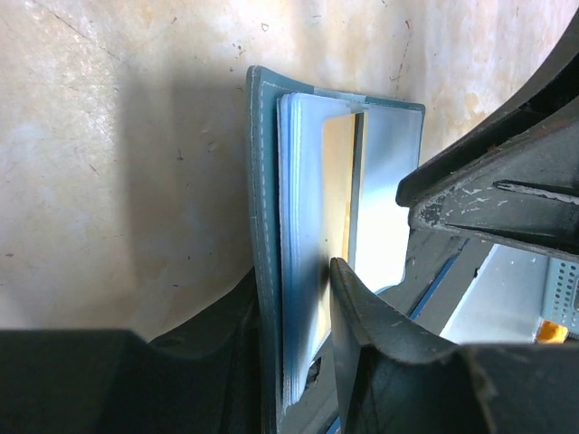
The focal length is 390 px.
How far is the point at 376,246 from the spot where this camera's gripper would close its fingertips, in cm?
7.0

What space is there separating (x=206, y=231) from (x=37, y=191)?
51 millimetres

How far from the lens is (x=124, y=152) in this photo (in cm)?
10.5

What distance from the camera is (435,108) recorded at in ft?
0.780

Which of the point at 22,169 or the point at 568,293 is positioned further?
the point at 568,293

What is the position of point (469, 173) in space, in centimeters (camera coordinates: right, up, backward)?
(6.9, 1.7, -14.7)

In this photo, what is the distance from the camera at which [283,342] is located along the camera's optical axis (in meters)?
0.119

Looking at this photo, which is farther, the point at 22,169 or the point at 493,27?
the point at 493,27

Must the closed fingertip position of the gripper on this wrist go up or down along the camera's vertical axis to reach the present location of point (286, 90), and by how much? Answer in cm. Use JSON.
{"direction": "up", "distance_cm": 5.5}

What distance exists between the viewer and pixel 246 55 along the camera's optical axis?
0.127 m

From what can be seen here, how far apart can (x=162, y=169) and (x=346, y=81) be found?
0.094 meters

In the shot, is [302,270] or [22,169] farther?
[302,270]

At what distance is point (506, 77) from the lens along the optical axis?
1.071ft

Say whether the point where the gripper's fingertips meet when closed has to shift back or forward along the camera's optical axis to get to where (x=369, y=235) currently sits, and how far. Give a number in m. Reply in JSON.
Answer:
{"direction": "forward", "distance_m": 0.047}

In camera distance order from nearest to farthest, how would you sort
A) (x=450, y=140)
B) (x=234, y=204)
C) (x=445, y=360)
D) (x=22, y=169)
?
(x=445, y=360)
(x=22, y=169)
(x=234, y=204)
(x=450, y=140)

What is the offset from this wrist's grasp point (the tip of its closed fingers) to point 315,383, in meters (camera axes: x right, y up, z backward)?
(0.009, -0.065, -0.048)

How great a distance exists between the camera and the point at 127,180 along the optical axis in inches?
4.20

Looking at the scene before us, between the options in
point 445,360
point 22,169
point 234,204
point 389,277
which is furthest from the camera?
point 389,277

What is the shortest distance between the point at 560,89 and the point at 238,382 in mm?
172

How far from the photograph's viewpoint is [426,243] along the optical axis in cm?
26.6

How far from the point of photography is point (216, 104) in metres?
0.122

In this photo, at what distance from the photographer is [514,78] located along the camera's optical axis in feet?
1.131

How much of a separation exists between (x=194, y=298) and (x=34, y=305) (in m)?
0.047

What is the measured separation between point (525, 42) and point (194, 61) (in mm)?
355

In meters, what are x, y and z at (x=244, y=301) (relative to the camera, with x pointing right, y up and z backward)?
(-0.011, -0.021, -0.098)

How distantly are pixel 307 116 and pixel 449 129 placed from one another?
7.15 inches

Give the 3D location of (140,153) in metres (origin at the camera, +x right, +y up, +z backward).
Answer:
(-0.041, 0.017, -0.108)
